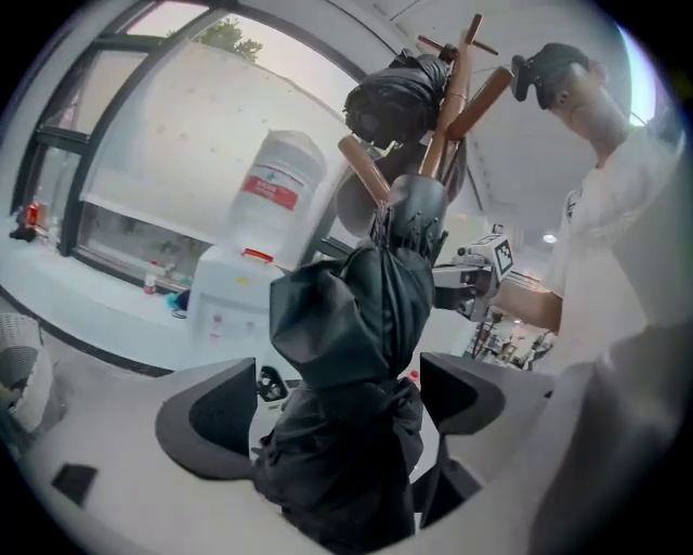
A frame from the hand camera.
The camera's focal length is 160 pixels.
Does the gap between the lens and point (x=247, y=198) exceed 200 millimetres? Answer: Yes.
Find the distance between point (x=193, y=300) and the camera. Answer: 379 millimetres.
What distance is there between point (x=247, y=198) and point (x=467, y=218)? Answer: 1616 millimetres.
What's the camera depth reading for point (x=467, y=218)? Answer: 1213 millimetres.
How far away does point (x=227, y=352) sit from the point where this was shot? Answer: 478 millimetres.
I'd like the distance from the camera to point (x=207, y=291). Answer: 398 millimetres.
